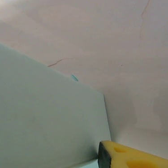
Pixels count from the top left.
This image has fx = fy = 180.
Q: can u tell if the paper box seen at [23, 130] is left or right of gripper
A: left
